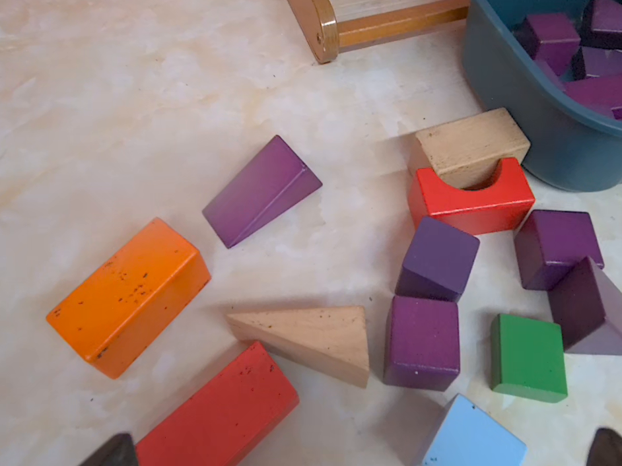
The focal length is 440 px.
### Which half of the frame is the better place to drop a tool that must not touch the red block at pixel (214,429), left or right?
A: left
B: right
B

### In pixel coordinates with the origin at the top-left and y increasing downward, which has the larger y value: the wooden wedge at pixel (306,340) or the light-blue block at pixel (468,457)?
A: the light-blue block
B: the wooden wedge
A

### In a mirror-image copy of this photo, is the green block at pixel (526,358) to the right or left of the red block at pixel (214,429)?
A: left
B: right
A

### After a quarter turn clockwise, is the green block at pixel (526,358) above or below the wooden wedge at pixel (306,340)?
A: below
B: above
A

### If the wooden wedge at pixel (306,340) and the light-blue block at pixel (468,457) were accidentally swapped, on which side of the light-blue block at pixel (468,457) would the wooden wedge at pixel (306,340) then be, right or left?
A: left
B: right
B

